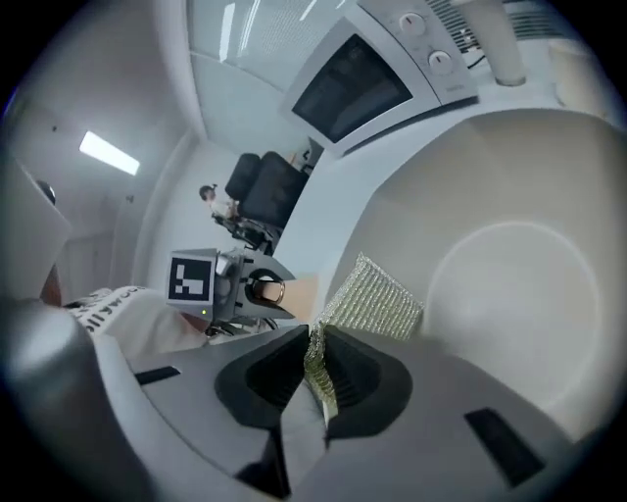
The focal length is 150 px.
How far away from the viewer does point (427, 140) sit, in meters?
0.200 m.
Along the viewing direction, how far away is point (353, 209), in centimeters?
31.8 cm.
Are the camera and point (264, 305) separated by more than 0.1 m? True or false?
True.
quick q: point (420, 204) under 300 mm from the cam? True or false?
True.
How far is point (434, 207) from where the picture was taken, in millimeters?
128 mm.
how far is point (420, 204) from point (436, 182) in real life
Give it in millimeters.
27 mm.
